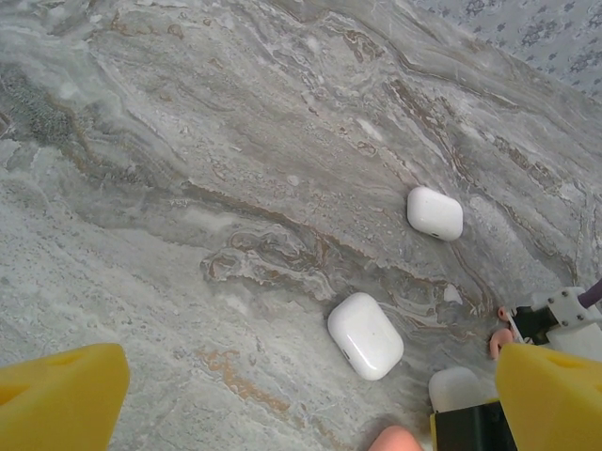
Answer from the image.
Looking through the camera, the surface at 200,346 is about 233 mm away.
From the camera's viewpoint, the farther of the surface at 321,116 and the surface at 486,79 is the surface at 486,79.
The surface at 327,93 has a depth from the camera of 366 mm.
